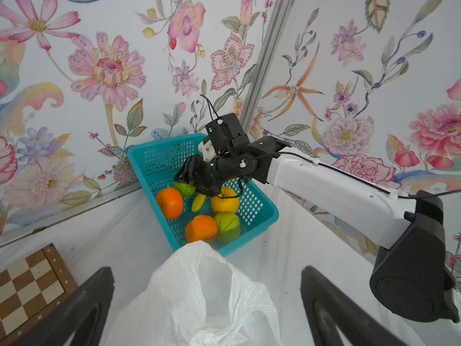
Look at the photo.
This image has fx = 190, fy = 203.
1. To get my fingers lined up with the brown-and-cream wooden chessboard at pixel [2, 297], which way and how far do I move sideways, in cm?
left by 33.3
2. How far must the jaws travel forward to reach the level of the yellow apple at pixel [225, 201], in cm? Digits only.
34.9
3. how far left or right do the fingers have to go to be in line with the yellow apple at pixel [225, 201]
In cm, please.
right by 5.1
4. How much approach distance remains between the fingertips and the brown-and-cream wooden chessboard at pixel [2, 297], in cm? Digits only.
13.8
